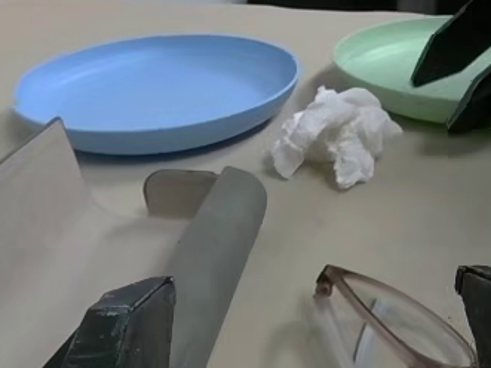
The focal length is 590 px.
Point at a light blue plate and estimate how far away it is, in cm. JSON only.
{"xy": [150, 76], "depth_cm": 42.9}
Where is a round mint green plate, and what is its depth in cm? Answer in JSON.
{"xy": [379, 57], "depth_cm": 45.3}
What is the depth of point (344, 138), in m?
0.296
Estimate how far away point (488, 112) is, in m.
0.308
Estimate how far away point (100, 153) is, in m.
0.333
